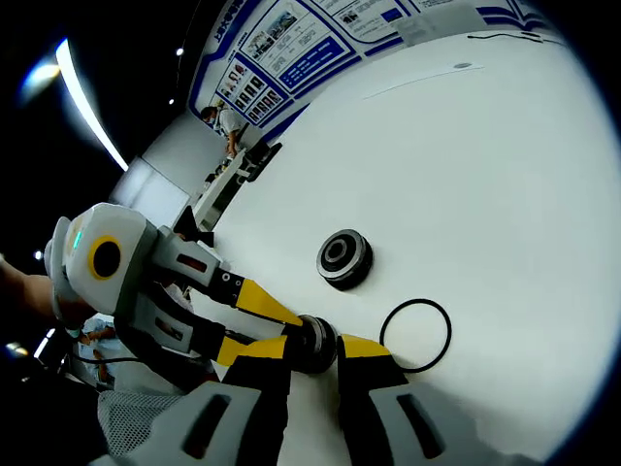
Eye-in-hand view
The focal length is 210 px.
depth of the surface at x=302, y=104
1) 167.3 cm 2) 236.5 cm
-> 2
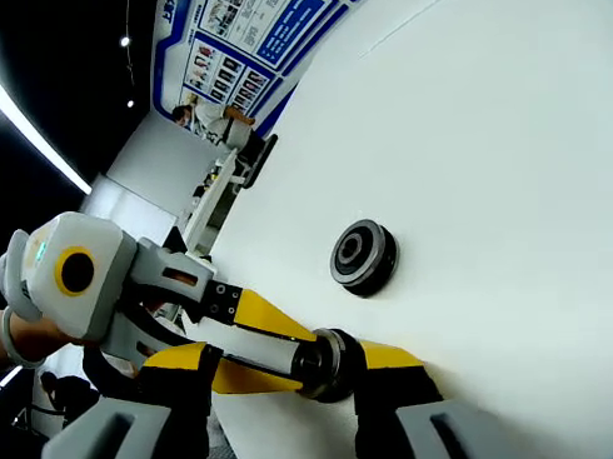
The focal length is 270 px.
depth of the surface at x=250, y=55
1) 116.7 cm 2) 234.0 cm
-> 2
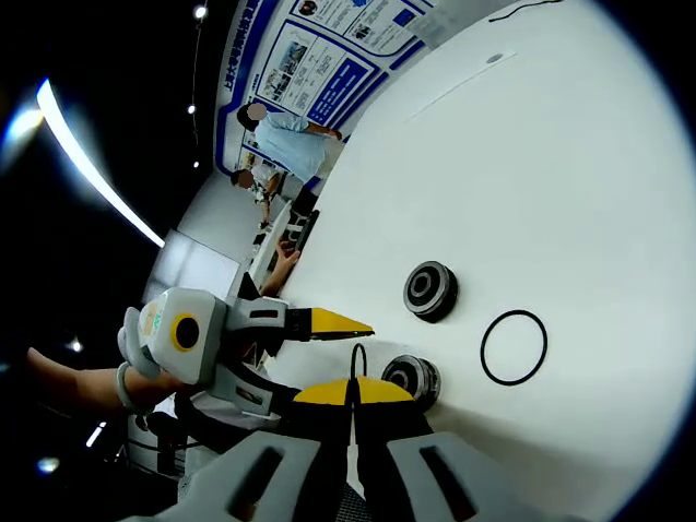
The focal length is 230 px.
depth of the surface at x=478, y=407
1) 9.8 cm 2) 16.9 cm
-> 1
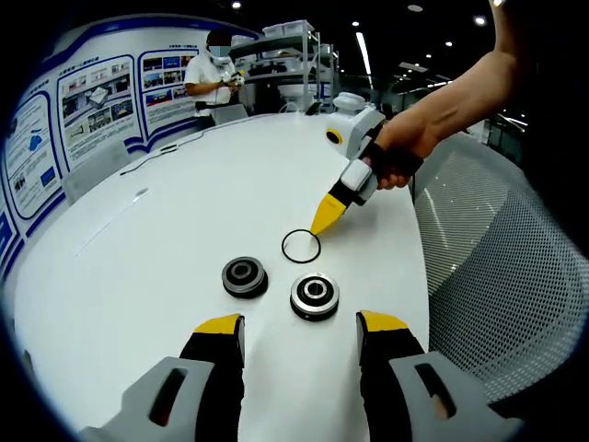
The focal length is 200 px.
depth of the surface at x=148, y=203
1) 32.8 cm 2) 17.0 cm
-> 1
